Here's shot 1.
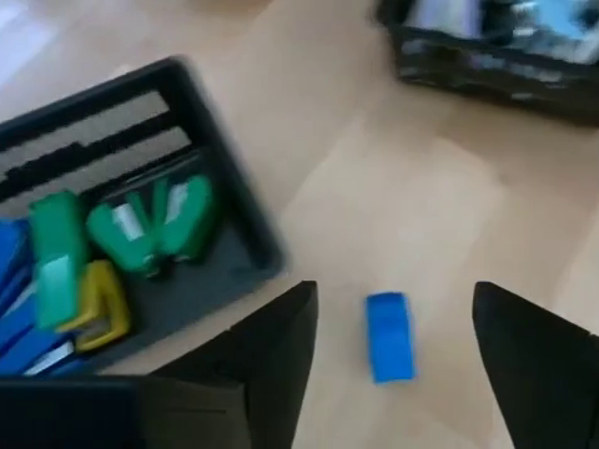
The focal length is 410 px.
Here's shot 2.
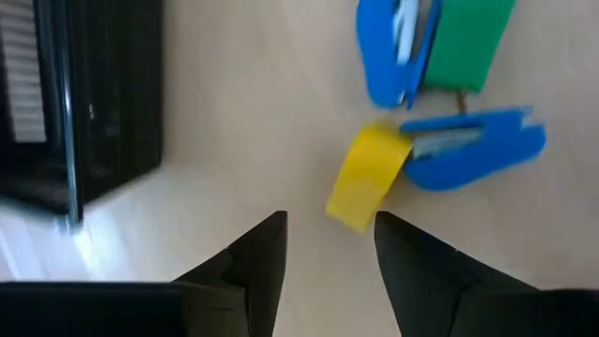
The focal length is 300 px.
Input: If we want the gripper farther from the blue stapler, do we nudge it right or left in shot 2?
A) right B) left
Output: B
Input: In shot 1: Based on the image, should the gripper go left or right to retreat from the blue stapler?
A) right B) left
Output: A
